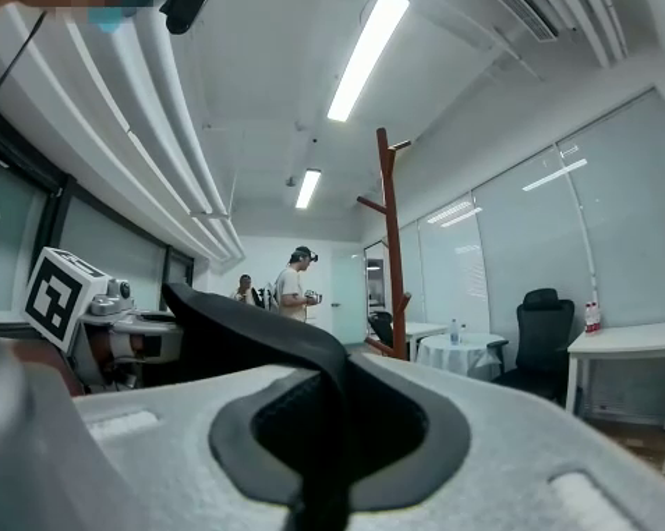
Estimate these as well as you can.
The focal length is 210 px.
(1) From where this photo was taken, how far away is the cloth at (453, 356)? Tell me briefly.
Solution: Depth: 1.55 metres.
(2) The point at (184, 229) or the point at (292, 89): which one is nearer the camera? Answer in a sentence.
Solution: The point at (292, 89) is nearer.
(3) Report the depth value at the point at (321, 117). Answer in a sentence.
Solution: It's 2.40 metres away.
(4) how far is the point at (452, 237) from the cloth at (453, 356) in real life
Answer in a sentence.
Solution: My estimate is 1.66 metres.
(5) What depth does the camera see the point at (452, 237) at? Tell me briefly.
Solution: Somewhere near 2.59 metres.
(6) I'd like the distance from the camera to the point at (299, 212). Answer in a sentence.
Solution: I'd estimate 4.92 metres.
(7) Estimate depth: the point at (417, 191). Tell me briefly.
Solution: 3.25 metres.
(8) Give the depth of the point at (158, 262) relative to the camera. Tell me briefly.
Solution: Maybe 2.27 metres.
